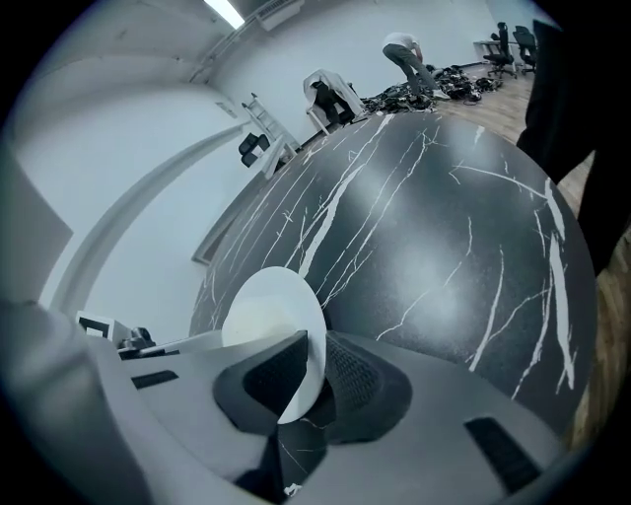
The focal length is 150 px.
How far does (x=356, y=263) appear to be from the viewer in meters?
0.123

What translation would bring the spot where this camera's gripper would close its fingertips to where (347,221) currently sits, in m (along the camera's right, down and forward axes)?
(0.040, -0.089, 0.046)

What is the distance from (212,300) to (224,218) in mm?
613

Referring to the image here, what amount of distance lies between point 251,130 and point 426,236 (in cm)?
400.5

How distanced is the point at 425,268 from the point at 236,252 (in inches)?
14.84

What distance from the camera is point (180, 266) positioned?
0.909 metres

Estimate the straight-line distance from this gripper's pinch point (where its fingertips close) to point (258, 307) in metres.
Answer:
0.074

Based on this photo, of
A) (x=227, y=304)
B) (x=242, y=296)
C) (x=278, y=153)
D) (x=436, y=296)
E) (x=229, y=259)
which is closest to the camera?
(x=436, y=296)

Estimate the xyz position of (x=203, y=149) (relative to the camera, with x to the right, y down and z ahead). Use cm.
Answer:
(-146.8, -138.4, 141.9)

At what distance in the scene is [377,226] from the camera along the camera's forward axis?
12.7 cm

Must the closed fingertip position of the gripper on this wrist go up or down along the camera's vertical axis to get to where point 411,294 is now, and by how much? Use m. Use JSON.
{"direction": "up", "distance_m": 0.028}

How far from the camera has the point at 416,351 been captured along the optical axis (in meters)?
0.067

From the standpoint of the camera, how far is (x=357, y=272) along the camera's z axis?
0.118 m

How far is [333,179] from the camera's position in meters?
0.216

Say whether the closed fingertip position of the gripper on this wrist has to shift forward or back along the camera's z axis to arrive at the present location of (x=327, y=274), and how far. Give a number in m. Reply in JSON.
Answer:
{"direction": "forward", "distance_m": 0.030}

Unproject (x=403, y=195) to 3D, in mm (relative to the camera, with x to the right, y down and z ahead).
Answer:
(83, -56, 123)

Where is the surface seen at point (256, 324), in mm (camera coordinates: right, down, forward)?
(-65, 75, 149)

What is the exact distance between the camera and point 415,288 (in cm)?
8.5

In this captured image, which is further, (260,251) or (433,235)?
(260,251)

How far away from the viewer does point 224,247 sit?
1.528ft

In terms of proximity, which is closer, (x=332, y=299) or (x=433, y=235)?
(x=433, y=235)

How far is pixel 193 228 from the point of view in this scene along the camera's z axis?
110.2 centimetres

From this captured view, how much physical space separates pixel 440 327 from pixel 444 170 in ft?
0.456

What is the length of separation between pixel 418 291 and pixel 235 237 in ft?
1.545

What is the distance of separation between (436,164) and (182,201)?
1709 millimetres

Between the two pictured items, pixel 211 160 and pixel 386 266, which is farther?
pixel 211 160

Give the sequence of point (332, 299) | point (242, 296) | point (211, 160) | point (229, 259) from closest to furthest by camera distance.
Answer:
point (332, 299) < point (242, 296) < point (229, 259) < point (211, 160)
